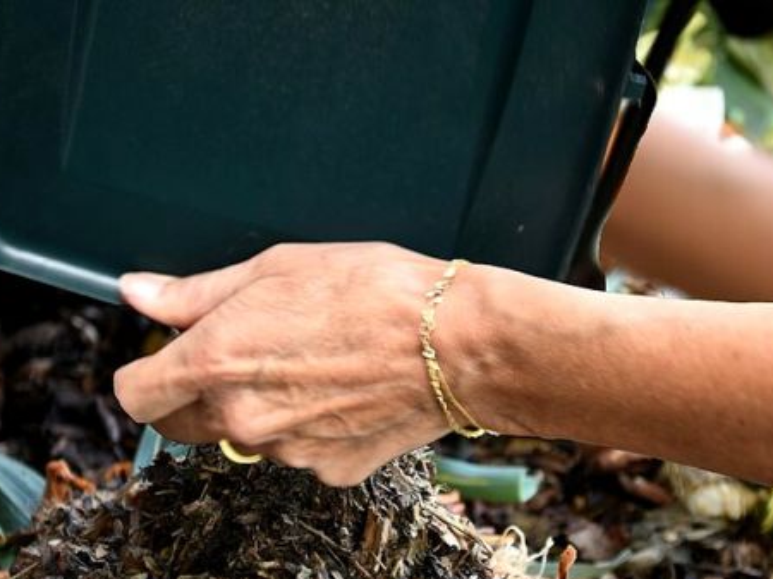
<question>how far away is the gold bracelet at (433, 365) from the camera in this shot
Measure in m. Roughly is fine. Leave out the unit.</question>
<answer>0.67</answer>
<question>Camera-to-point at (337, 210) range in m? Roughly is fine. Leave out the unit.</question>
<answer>0.73</answer>
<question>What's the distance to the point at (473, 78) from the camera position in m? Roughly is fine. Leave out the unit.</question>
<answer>0.72</answer>
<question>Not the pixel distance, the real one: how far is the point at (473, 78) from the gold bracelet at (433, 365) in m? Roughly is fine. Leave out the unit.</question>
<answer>0.12</answer>
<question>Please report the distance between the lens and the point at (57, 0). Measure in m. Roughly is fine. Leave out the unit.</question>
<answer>0.68</answer>
